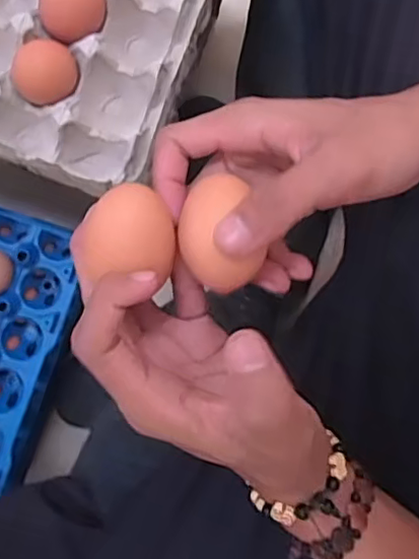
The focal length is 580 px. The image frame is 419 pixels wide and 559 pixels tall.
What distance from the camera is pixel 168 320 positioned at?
0.305m

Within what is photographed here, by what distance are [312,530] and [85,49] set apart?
0.285 metres

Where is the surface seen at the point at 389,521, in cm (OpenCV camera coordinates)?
(8.1, 10.5, 31.6)

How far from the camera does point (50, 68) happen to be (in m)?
0.347

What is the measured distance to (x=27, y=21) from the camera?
340 millimetres

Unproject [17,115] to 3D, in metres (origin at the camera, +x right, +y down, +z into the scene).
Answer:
(-0.129, -0.111, 0.364)

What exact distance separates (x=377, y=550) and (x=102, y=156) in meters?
0.257

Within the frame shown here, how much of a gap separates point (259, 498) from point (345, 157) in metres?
0.167

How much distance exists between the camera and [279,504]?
29.6cm

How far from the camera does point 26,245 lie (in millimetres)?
526

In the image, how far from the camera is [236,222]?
24.4 centimetres

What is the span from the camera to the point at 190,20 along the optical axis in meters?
0.368

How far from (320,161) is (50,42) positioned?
21.0cm

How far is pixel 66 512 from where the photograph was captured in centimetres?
40.6

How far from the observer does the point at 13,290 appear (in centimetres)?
52.6

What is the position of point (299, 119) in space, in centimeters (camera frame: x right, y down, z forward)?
(4.0, -7.4, 25.7)
